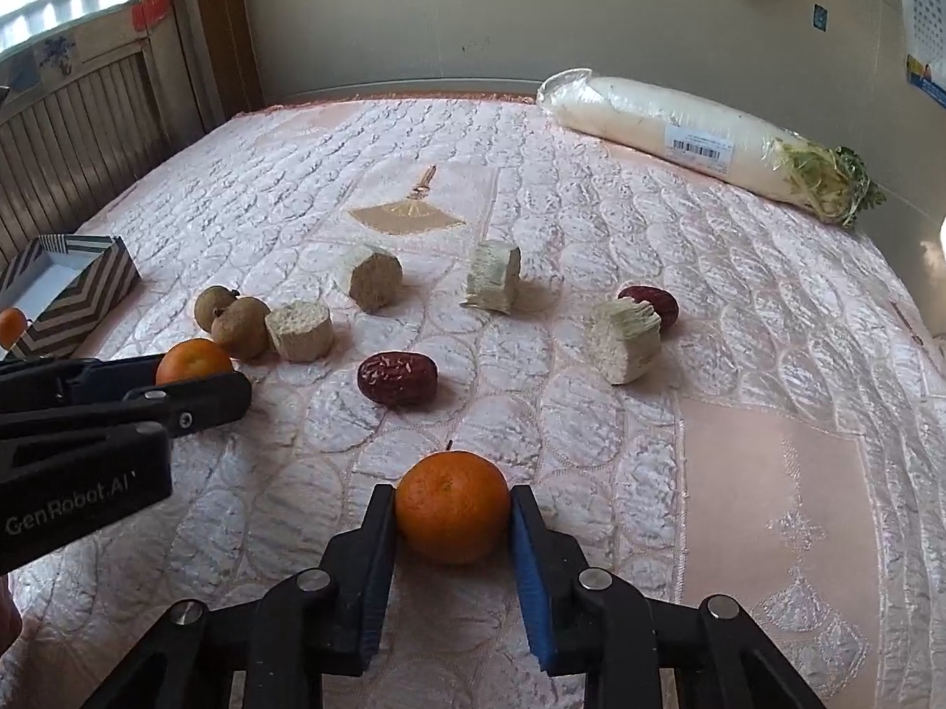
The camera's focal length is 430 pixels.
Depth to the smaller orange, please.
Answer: 0.105 metres
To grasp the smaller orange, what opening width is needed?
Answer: 0.031 metres
